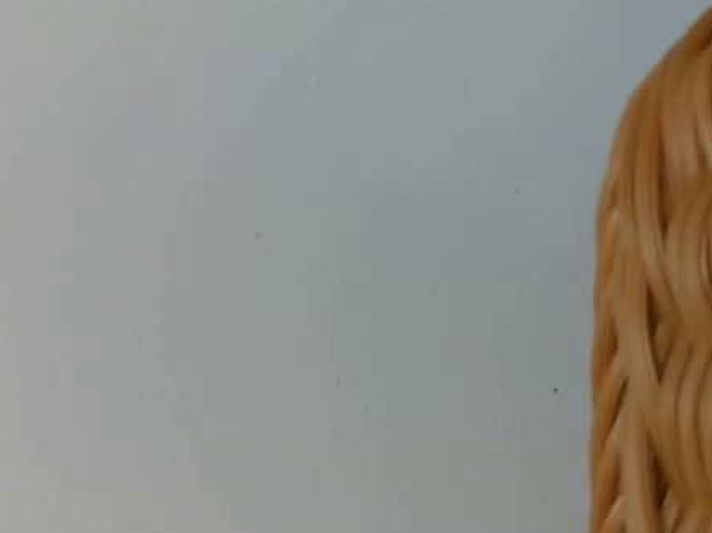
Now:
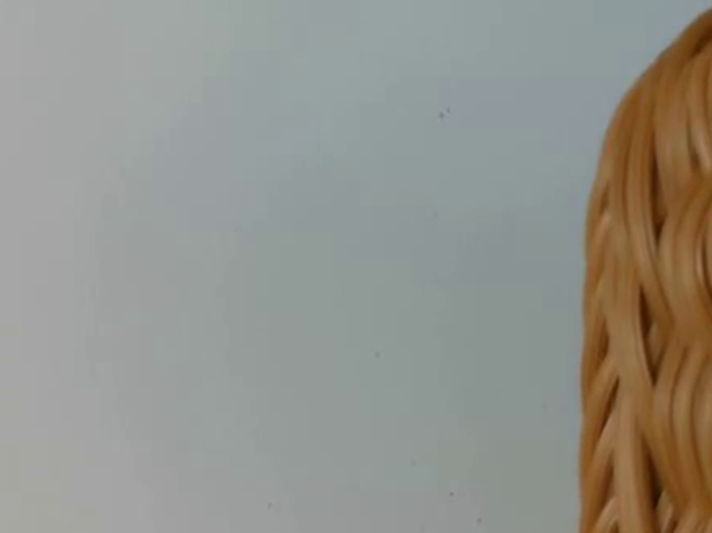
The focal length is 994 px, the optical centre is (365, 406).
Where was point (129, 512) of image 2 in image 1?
out of view
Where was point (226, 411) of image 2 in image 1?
[93, 296]
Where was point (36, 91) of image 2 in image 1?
out of view
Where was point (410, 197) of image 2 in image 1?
[290, 65]
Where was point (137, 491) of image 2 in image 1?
out of view
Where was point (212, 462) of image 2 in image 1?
[78, 350]
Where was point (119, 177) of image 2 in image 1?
out of view
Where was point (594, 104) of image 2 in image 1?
out of view
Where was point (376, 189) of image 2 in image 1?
[253, 55]
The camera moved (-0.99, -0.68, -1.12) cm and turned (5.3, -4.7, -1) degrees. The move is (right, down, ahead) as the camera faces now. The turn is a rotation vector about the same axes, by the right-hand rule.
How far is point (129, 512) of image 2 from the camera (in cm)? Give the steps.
Match in image 1: out of view, so can't triangulate
Estimated depth ≈ 26.0 cm
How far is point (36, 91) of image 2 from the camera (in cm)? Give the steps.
Match in image 1: out of view, so can't triangulate
Estimated depth ≈ 28.3 cm
